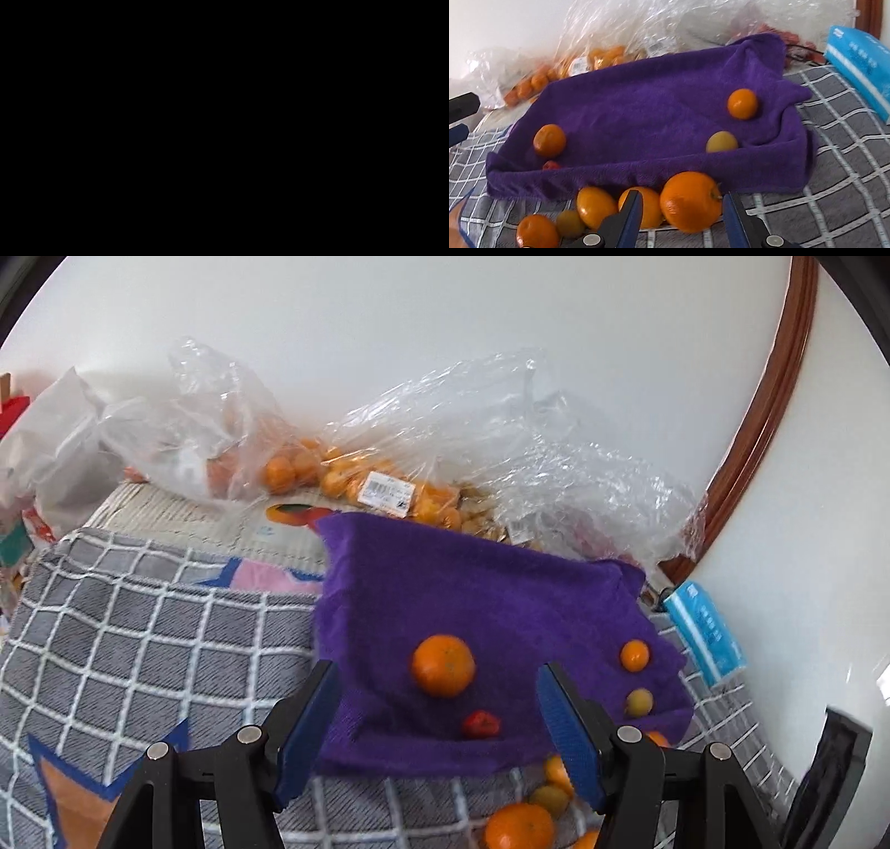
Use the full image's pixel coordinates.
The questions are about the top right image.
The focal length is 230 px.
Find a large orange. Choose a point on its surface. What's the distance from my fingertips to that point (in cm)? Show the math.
Where the fingertips would meet: at (684, 202), depth: about 12.9 cm
Large orange: at (691, 201), depth: about 14.2 cm
Forward = object depth - fingertip depth = 14.2 - 12.9 = 1.3 cm
Right of the fingertips: about 0.5 cm
Down from the fingertips: about 0.4 cm
Straight-line distance = sqrt(forward^2 + right^2 + down^2) = sqrt(1.3^2 + 0.5^2 + 0.4^2) = 1.4 cm
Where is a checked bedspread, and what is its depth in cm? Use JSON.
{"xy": [864, 183], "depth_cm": 14.5}
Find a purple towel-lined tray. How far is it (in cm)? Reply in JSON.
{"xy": [641, 109], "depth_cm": 28.3}
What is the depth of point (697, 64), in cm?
31.4
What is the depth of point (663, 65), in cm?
32.0
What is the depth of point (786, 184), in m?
0.161
